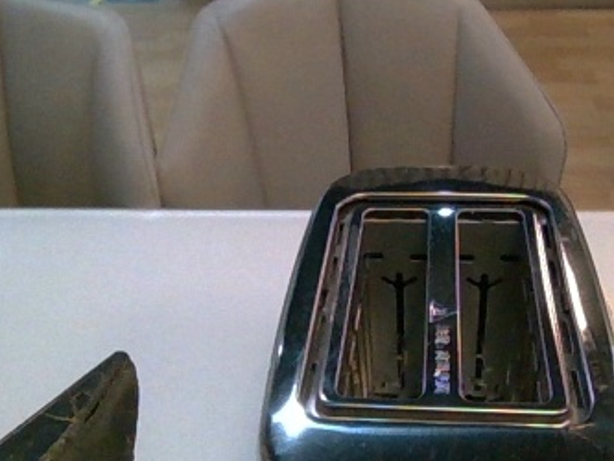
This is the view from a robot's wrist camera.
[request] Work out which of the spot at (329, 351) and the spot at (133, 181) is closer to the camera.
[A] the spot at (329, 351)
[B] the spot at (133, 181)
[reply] [A]
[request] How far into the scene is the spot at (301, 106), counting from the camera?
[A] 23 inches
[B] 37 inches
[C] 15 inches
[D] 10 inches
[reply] [B]
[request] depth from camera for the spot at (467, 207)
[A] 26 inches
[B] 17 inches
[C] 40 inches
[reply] [B]
